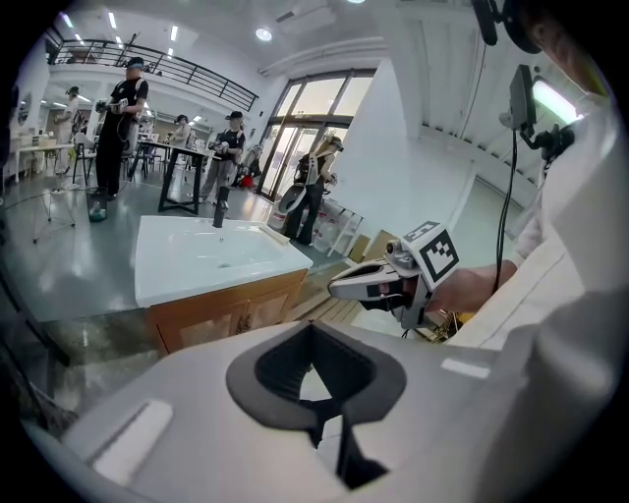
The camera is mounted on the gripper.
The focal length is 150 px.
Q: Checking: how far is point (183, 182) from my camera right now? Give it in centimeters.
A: 233.8 cm
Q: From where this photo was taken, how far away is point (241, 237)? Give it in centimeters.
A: 62.1 cm
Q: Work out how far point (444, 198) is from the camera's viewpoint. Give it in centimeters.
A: 175.1 cm
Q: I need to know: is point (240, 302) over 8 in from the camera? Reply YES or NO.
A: YES
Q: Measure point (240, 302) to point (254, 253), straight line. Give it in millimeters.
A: 230 mm
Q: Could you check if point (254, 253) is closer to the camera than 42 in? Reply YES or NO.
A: YES
